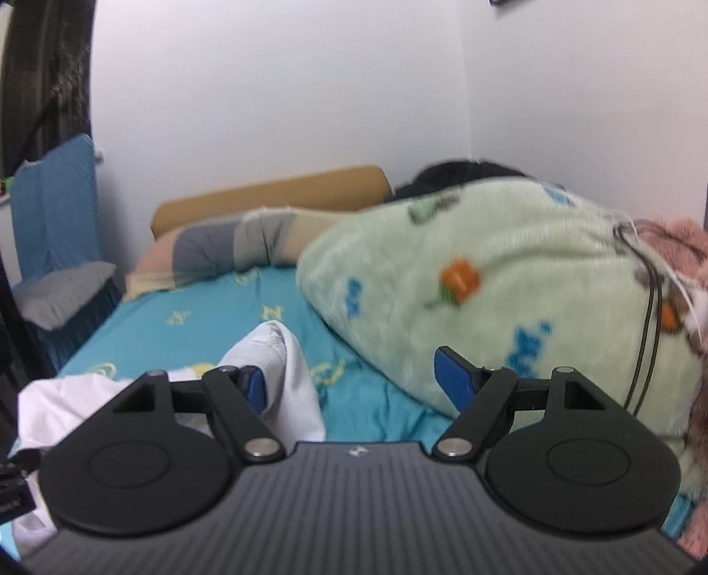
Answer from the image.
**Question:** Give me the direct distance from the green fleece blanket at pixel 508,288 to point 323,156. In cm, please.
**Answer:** 98.5 centimetres

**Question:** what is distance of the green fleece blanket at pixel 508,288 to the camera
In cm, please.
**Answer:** 27.3 centimetres

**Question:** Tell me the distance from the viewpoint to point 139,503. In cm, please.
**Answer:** 3.4 centimetres

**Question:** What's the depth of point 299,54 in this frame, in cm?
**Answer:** 97.9 centimetres

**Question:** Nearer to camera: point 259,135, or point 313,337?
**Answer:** point 313,337

